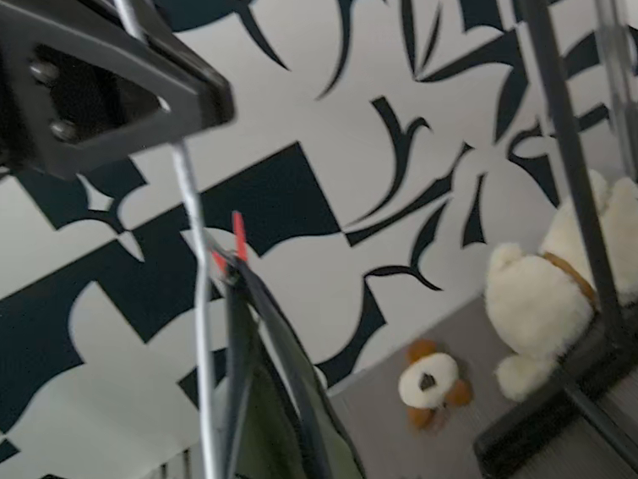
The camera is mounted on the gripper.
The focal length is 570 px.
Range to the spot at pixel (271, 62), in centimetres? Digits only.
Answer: 67.5
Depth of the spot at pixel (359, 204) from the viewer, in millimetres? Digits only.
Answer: 773
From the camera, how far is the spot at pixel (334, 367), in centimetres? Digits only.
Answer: 86.3
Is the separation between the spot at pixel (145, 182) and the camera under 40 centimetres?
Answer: no
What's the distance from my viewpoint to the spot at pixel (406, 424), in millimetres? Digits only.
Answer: 691
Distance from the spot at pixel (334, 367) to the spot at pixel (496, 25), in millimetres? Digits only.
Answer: 504
